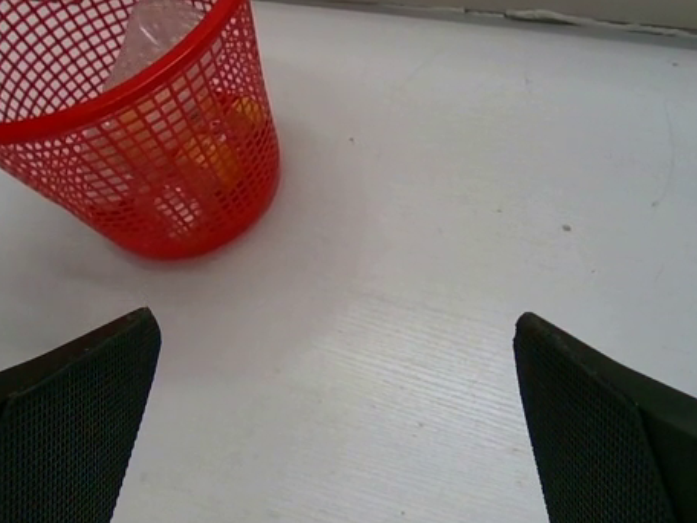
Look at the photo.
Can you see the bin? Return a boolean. True
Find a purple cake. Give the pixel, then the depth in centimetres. Not in view
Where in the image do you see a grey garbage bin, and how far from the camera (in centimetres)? Grey garbage bin not found
